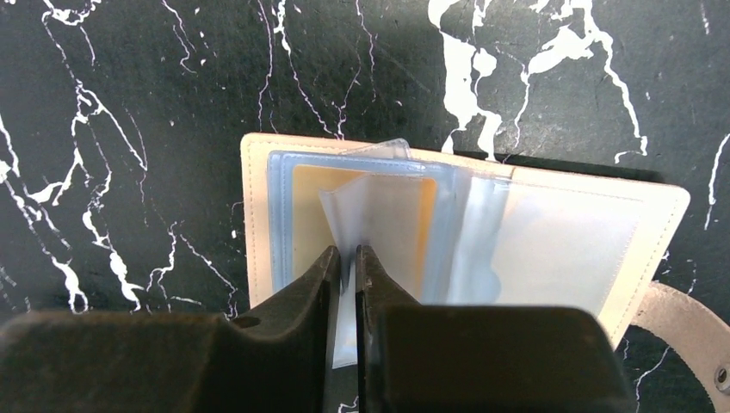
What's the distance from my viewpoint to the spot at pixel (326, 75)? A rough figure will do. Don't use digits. five inches
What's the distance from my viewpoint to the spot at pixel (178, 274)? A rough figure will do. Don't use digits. seven inches
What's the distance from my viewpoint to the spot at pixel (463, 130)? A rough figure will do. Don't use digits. five inches
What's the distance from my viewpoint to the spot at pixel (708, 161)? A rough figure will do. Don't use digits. five inches
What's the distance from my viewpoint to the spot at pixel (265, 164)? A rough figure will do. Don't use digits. six inches
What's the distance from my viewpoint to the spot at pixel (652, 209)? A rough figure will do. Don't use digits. five inches
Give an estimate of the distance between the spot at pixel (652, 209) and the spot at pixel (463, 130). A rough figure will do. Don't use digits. three inches
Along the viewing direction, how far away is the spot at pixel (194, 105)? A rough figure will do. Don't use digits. six inches
